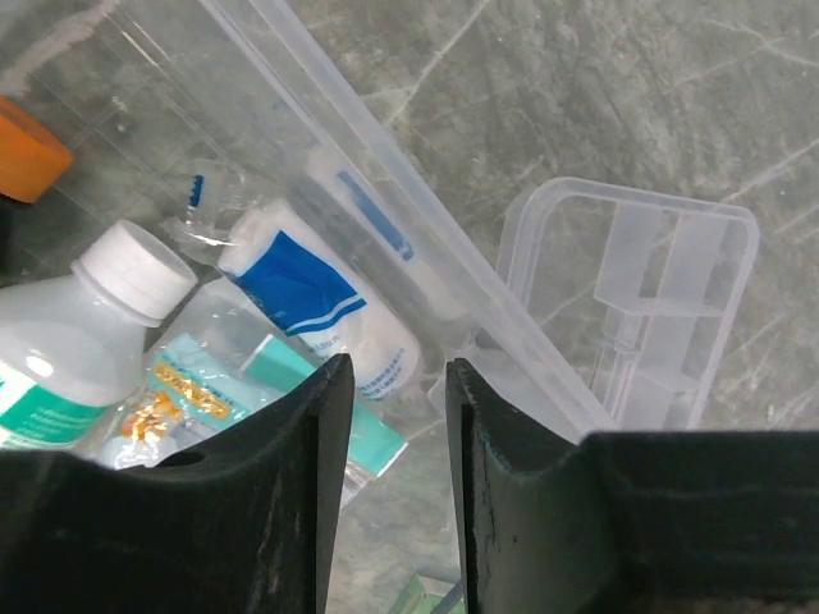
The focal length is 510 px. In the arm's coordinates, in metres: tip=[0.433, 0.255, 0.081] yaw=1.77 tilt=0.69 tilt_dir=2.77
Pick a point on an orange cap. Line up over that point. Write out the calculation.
Orange cap: at (35, 159)
Going straight down, the gripper lands at: (370, 321)
Error right in the image ~ -0.089 m
Error up in the image ~ 0.058 m
Image right, in the arm's axes = (cos(yaw), sin(yaw)) = (cos(1.77), sin(1.77)) = (-0.198, 0.980)
Image up, in the arm's axes = (-sin(yaw), cos(yaw)) = (-0.980, -0.198)
Move = error right * image right + error up * image up = -0.089 * (-0.198, 0.980) + 0.058 * (-0.980, -0.198) = (-0.039, -0.099) m
Goal = tip + move = (0.433, 0.255) + (-0.039, -0.099) = (0.394, 0.156) m
Length of the move = sqrt((-0.039)**2 + (-0.099)**2) = 0.106 m
Already lined up (within 0.02 m)? 0.106 >= 0.02, so no
